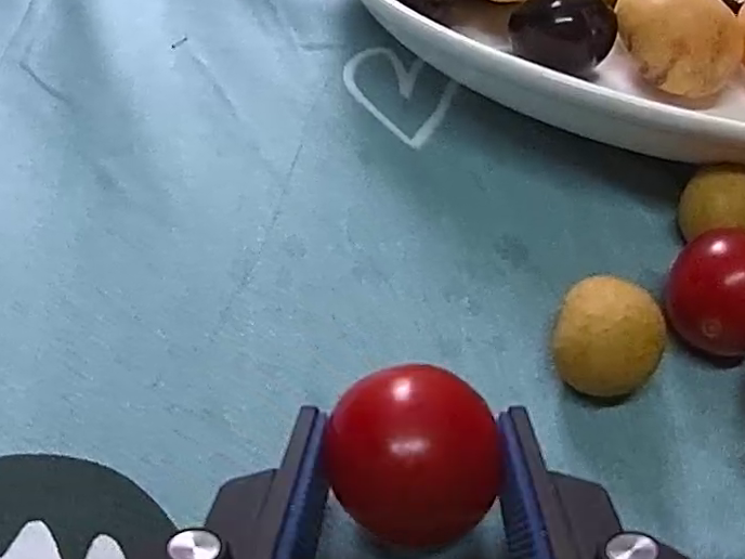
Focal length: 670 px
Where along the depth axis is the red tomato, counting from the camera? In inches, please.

4.1 inches

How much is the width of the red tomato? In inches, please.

1.2 inches

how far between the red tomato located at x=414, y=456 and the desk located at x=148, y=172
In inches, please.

5.1 inches

